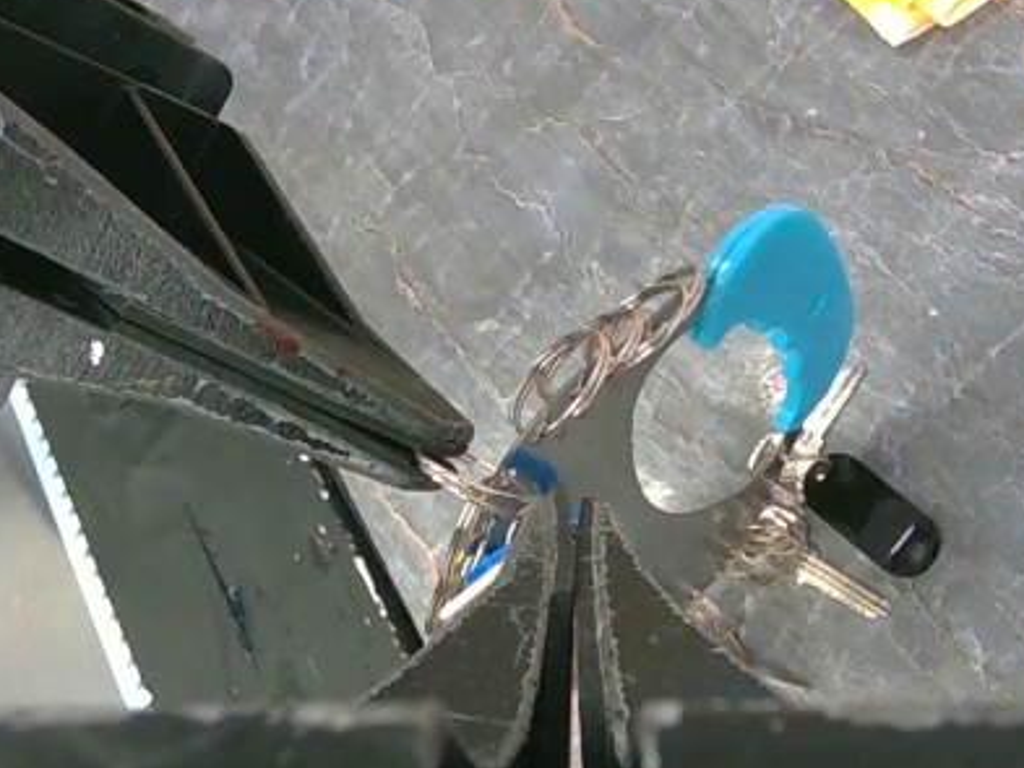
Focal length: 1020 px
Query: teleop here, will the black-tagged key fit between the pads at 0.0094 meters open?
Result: No
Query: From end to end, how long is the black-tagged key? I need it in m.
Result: close to 0.046 meters
